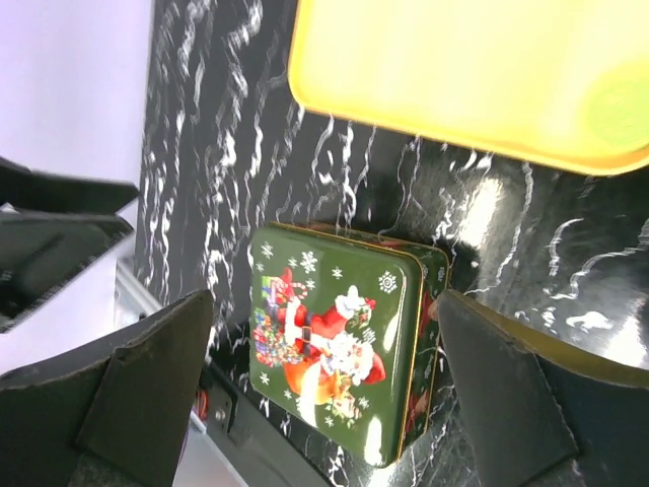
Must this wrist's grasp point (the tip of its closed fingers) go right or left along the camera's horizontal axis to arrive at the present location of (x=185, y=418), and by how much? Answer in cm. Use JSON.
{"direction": "left", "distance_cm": 4.3}

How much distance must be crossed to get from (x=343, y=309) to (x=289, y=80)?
0.244m

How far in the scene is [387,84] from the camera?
32.3cm

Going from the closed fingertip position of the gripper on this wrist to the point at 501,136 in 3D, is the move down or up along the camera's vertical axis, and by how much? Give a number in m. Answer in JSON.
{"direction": "up", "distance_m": 0.095}

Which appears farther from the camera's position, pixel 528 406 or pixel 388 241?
pixel 388 241

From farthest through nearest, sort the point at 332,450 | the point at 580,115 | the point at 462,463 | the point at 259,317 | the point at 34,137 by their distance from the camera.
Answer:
1. the point at 34,137
2. the point at 332,450
3. the point at 259,317
4. the point at 462,463
5. the point at 580,115

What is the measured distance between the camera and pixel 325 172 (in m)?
0.384

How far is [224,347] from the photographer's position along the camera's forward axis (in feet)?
1.765

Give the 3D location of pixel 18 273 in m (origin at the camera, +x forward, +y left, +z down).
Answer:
(0.220, 0.173, 0.014)

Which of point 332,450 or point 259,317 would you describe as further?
point 332,450

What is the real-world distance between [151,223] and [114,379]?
2.023 feet

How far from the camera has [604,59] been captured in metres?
0.227

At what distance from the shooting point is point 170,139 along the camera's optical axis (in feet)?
1.885

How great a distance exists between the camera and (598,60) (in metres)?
0.229

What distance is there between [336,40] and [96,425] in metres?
0.357

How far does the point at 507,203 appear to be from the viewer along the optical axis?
275mm

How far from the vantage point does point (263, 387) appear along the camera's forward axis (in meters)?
0.384

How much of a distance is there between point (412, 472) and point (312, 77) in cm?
37.5

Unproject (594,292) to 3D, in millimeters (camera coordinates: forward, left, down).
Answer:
(246, -167, 28)

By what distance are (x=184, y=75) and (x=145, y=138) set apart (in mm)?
148

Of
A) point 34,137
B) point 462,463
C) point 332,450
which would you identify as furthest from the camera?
point 34,137

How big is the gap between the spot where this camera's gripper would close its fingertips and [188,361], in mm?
52

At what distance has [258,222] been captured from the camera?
0.461m

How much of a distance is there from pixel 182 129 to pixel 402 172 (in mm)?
362

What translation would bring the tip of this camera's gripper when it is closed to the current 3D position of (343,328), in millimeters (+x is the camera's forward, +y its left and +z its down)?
(156, -13, 42)

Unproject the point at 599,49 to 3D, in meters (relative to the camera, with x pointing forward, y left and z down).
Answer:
(0.228, -0.157, -0.115)

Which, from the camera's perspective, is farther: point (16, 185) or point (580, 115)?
point (16, 185)
